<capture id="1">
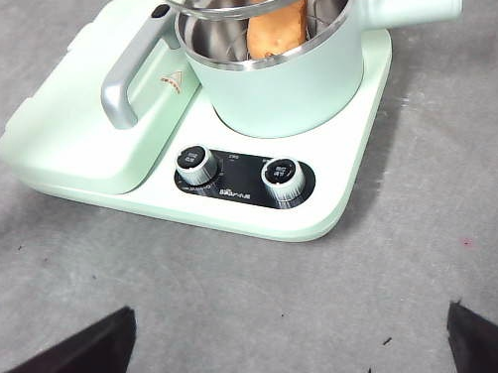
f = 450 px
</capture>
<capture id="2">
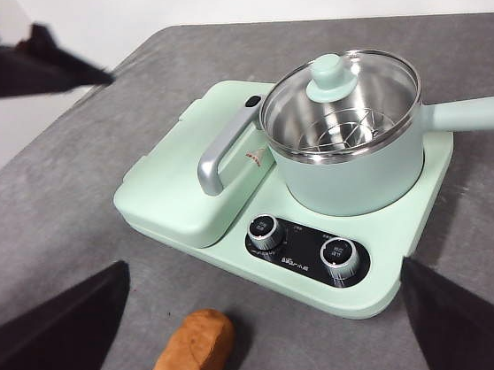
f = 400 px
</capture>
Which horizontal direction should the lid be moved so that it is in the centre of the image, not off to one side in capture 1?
Right.
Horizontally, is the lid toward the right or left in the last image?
Right.
